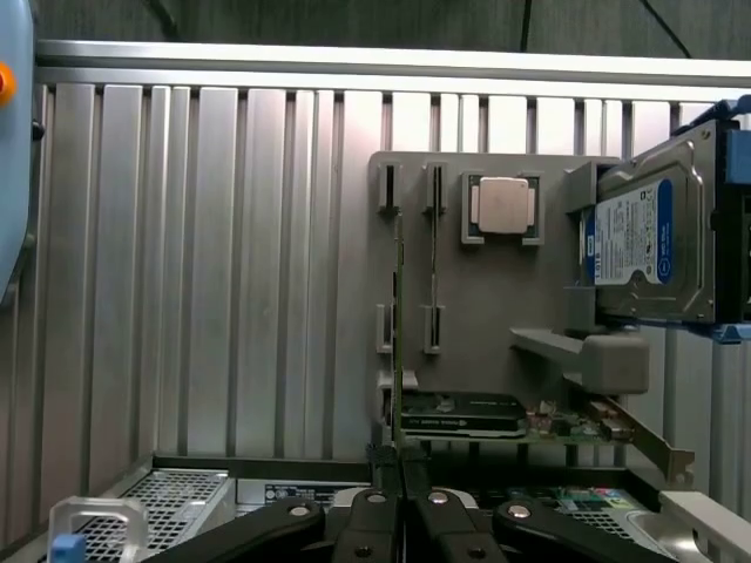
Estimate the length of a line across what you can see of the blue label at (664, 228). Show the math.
Actual size ≈ 5.9 cm
Edge pixels: (664, 180), (664, 283)
Size in the image = 283 − 180 = 103 px
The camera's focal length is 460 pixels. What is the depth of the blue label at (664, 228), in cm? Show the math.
Distance = focal length × actual size ÷ size in the image = 460 × 5.9 ÷ 103 = 26.3 cm
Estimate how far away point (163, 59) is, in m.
0.380
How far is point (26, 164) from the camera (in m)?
0.341
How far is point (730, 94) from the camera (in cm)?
38.2
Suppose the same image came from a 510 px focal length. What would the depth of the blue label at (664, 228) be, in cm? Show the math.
Distance = focal length × actual size ÷ size in the image = 510 × 5.9 ÷ 103 = 29.2 cm
